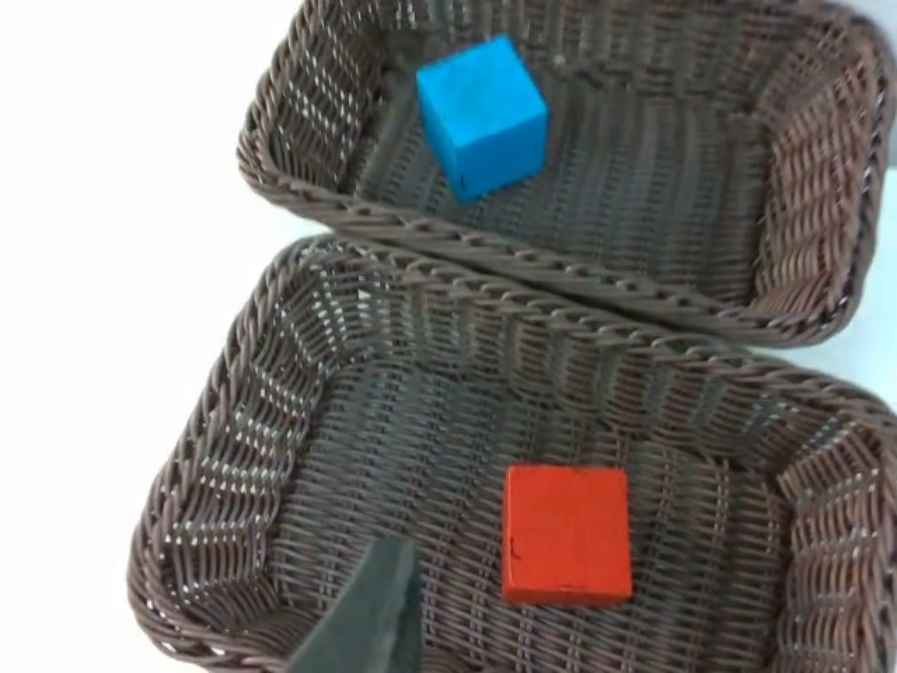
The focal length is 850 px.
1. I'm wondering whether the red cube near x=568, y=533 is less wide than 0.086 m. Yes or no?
yes
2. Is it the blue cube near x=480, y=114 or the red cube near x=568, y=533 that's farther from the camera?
the blue cube
